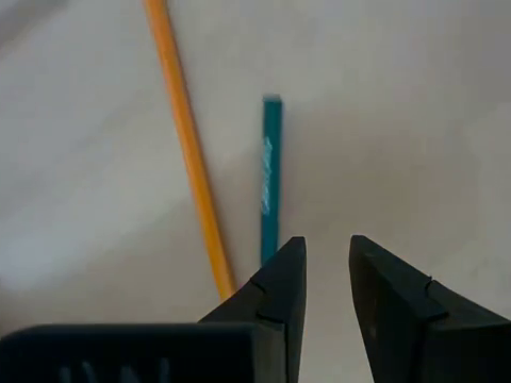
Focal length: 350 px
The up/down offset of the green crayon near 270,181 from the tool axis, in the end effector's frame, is 0.008m up.
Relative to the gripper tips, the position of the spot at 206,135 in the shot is higher.
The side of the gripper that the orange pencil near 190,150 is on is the left.
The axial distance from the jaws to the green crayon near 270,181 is 0.054m.
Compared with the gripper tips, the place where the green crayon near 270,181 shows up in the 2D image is higher.
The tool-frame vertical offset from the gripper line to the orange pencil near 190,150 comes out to 0.022m up.
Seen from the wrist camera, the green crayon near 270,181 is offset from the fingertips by 0.021m to the left.
